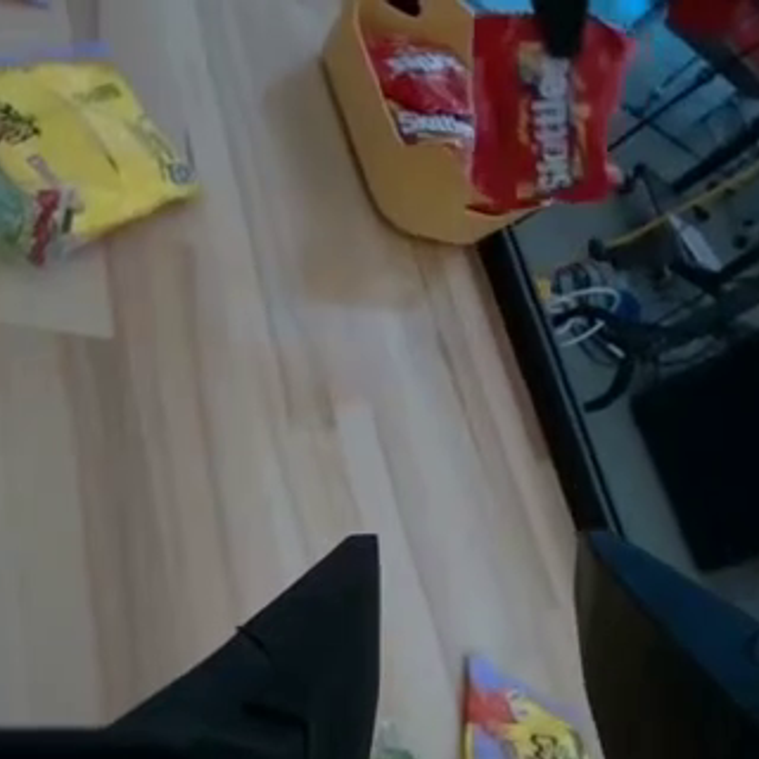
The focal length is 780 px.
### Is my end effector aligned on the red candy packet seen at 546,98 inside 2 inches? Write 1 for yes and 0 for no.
0

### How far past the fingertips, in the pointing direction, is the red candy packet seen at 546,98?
Around 25.5 centimetres to go.

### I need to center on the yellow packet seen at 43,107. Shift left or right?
For the yellow packet seen at 43,107, it's left.

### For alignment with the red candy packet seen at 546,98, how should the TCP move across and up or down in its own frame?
Move 5.5 centimetres right and 7.3 centimetres up.

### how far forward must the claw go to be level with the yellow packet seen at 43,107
Around 21.2 centimetres forward.

